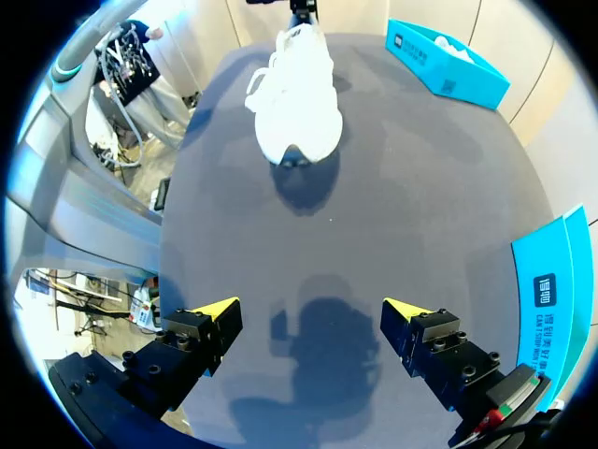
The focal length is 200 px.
[INFO] the spot at pixel (297, 287) depth value: 9.6 inches
[INFO] camera-to-spot at pixel (209, 178) distance: 12.2 inches
[INFO] the spot at pixel (441, 240) ↔ the spot at pixel (297, 287) distance: 8.5 inches
[INFO] lens-to-spot at pixel (441, 240) distance: 9.7 inches
